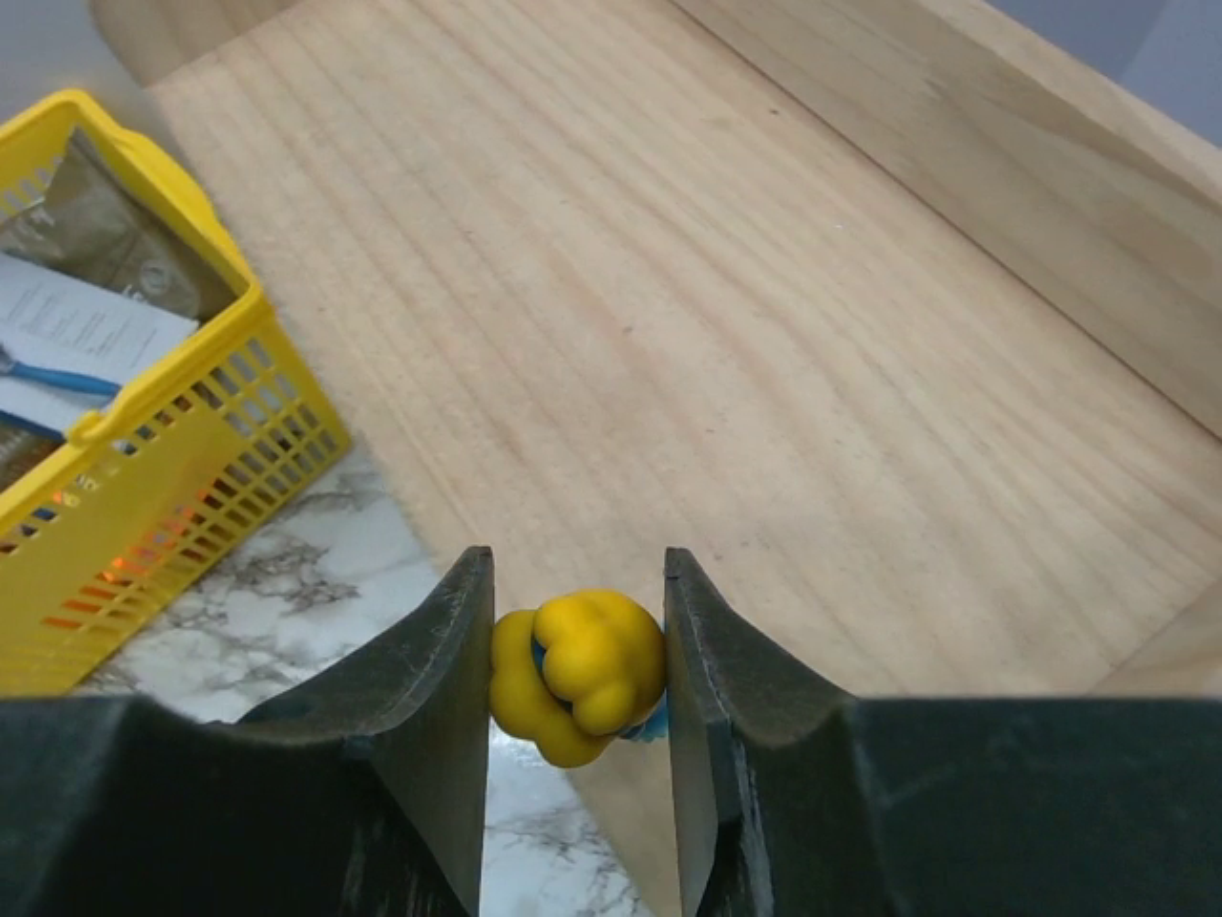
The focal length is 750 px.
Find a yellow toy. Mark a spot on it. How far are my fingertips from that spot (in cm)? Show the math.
Where the fingertips would meet: at (585, 561), depth ≈ 14.9 cm
Yellow toy: at (579, 663), depth ≈ 11.8 cm
Forward = object depth - fingertip depth = 11.8 - 14.9 = -3.1 cm
Right of the fingertips ≈ 0.0 cm
Down from the fingertips ≈ 1.2 cm
Total distance = √(forward² + right² + down²) = √((-3.1)² + 0.0² + 1.2²) = 3.3 cm
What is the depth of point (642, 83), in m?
0.27
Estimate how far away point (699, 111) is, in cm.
25.8
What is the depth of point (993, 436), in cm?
19.8
